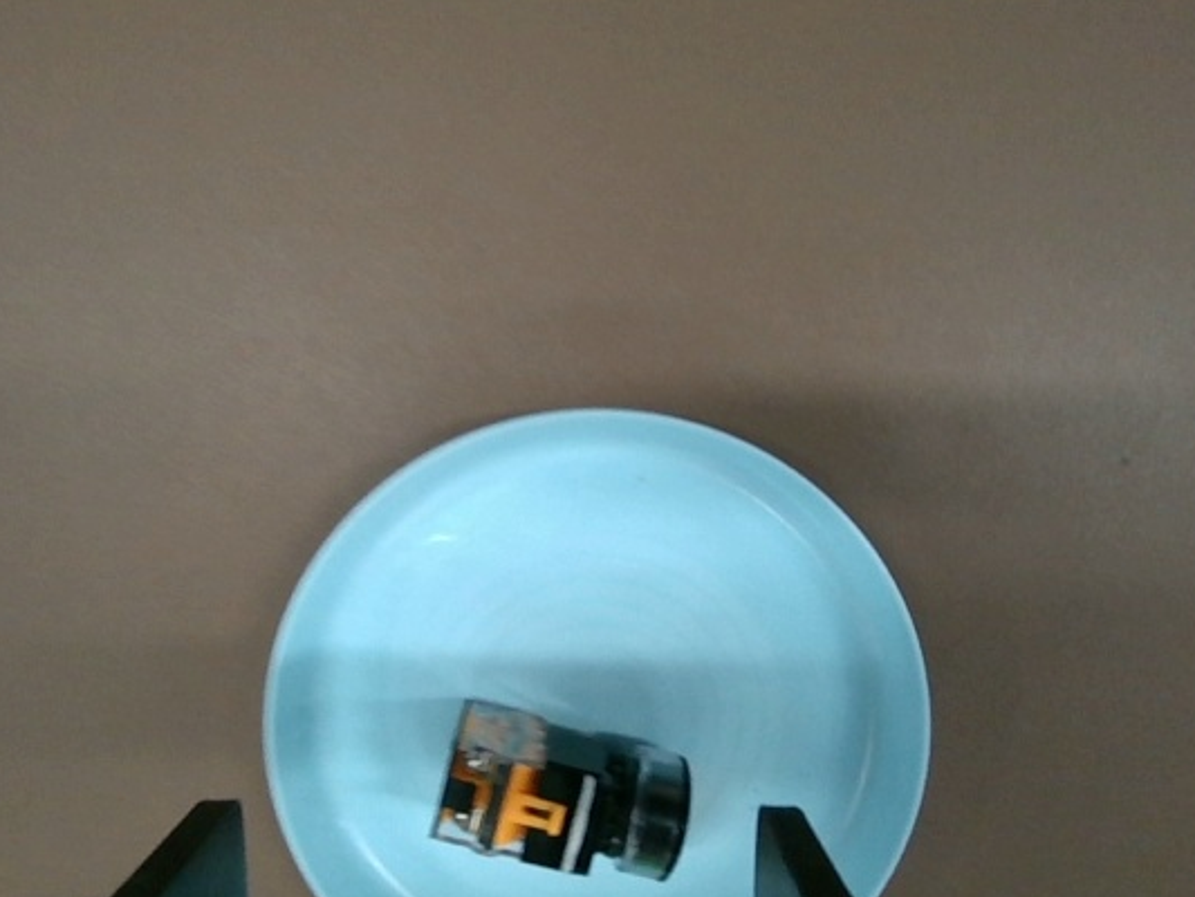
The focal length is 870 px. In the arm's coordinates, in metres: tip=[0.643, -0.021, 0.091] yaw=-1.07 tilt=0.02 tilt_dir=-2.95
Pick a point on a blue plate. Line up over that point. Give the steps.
Blue plate: at (593, 559)
Going straight down, the gripper lands at: (522, 698)
Error right in the picture ≈ 0.022 m
Error up in the picture ≈ 0.042 m
Picture right, in the arm's axes = (cos(yaw), sin(yaw)) = (cos(-1.07), sin(-1.07)) = (0.480, -0.877)
Picture up, in the arm's axes = (-sin(yaw), cos(yaw)) = (0.877, 0.480)
Move = error right × picture right + error up × picture up = 0.022 × (0.480, -0.877) + 0.042 × (0.877, 0.480) = (0.047, 0.001) m
Target = tip + move = (0.643, -0.021) + (0.047, 0.001) = (0.690, -0.020) m
Length of the move = √(0.047² + 0.001²) = 0.047 m
Already lined up (within 0.02 m)? 0.047 ≥ 0.02, so no
